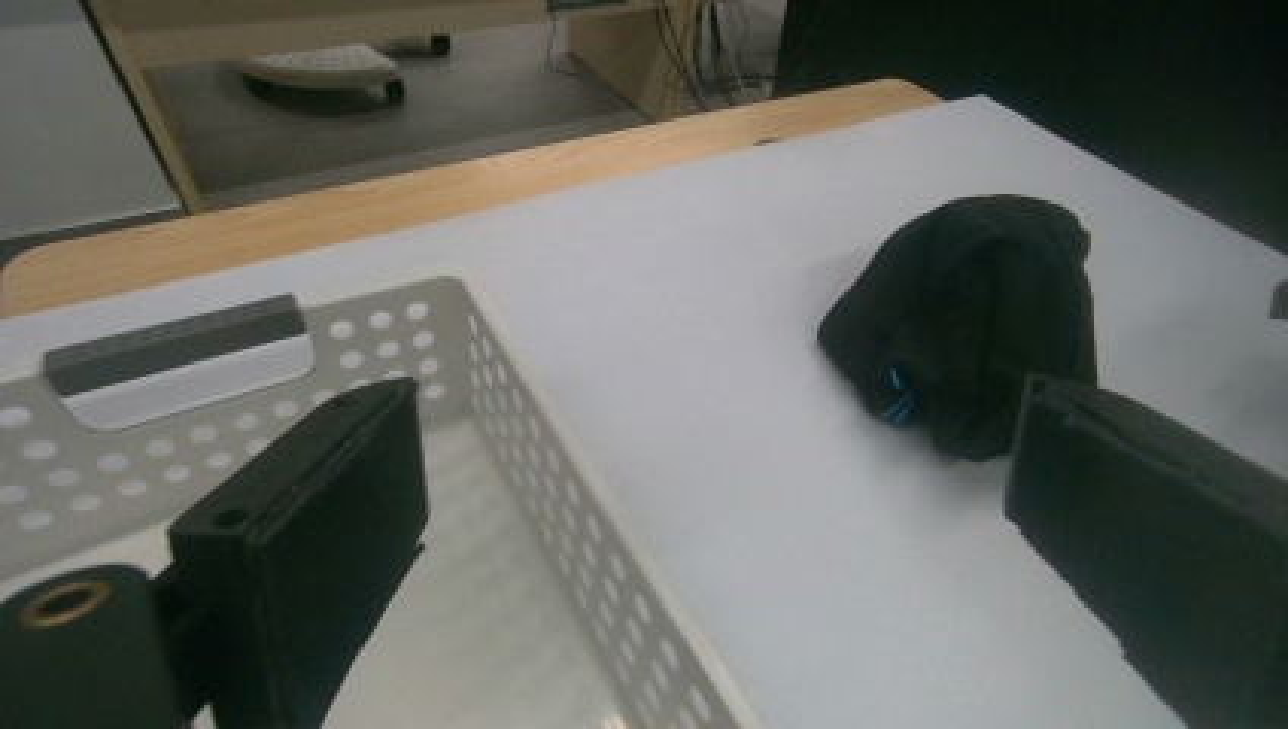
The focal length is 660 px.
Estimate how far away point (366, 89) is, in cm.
179.7
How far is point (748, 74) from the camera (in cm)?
198.4
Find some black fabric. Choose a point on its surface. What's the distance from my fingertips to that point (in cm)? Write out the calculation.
Where the fingertips would meet: pixel (700, 408), depth ≈ 11.4 cm
Black fabric: pixel (964, 311), depth ≈ 30.5 cm
Ahead = object depth − fingertip depth = 30.5 − 11.4 = 19.1 cm
Right of the fingertips ≈ 13.9 cm
Down from the fingertips ≈ -3.2 cm
Straight-line distance = √(ahead² + right² + down²) = √(19.1² + 13.9² + (-3.2)²) = 23.8 cm
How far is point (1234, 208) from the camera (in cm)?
71.1
